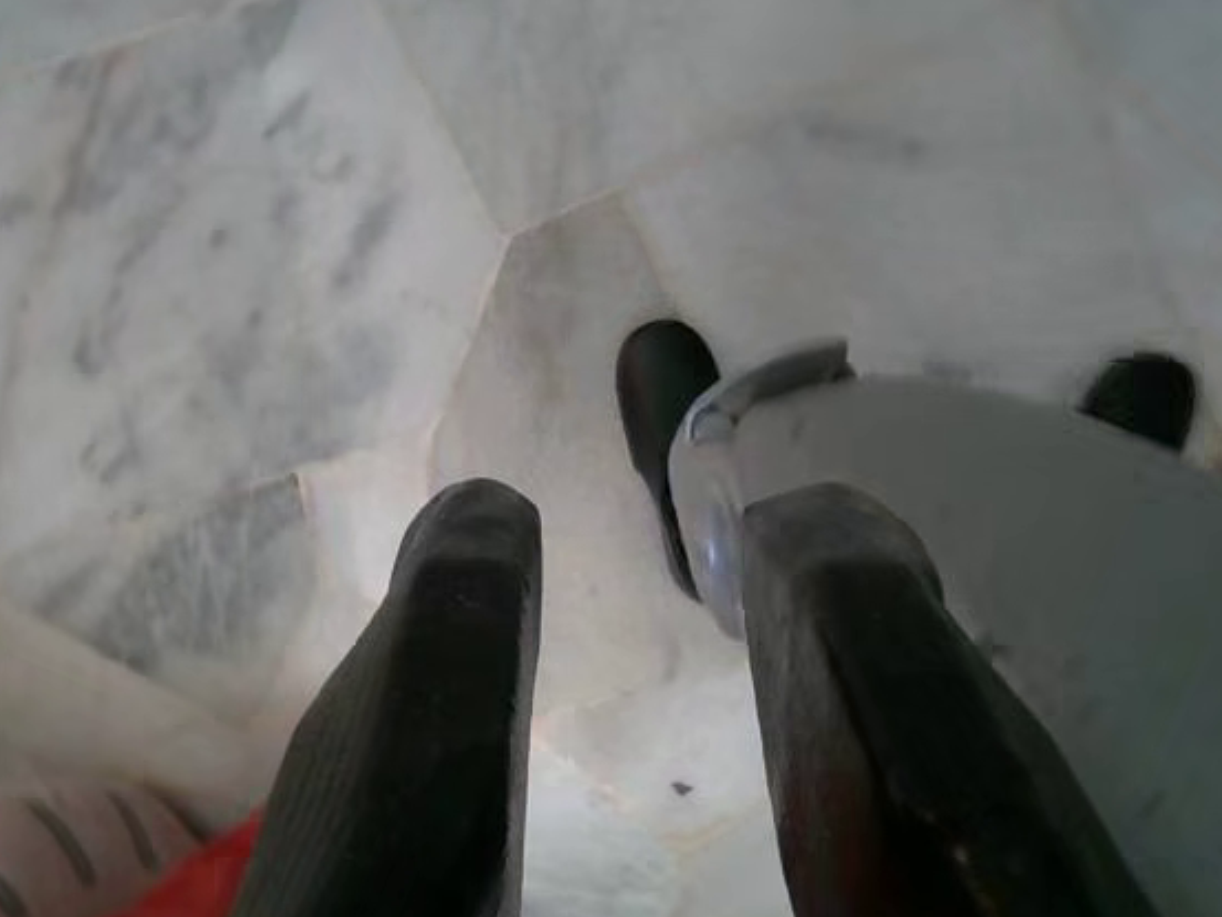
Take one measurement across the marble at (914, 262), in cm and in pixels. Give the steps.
Actual size ≈ 29.5 cm
Opposite edges: (715, 352), (1119, 171)
Size in the image = sqrt((1119 - 715)^2 + (352 - 171)^2) = 443 px
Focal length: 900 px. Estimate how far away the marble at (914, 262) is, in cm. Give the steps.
Distance = focal length * actual size / size in the image = 900 * 29.5 / 443 = 59.9 cm
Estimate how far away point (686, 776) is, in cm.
64.7
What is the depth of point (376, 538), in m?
0.644
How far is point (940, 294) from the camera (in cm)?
61.2
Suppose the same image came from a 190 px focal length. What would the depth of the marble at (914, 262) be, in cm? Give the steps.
Distance = focal length * actual size / size in the image = 190 * 29.5 / 443 = 12.7 cm
